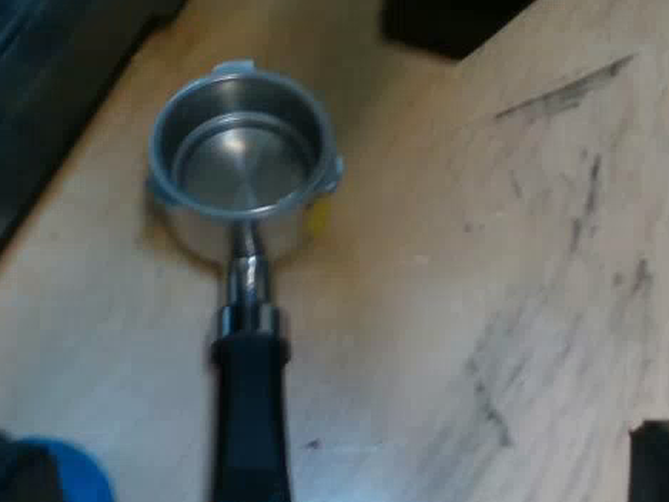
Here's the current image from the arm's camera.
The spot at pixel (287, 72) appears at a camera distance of 0.344 meters.
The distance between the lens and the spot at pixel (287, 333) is 0.285 meters.
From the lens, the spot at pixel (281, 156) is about 0.305 meters away.
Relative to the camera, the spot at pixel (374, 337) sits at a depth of 0.297 meters.
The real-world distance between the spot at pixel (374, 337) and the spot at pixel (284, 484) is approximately 0.068 meters.
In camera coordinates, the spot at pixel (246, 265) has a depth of 0.286 meters.
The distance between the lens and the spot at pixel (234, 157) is 0.306 meters.
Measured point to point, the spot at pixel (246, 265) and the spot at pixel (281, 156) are 0.044 meters apart.
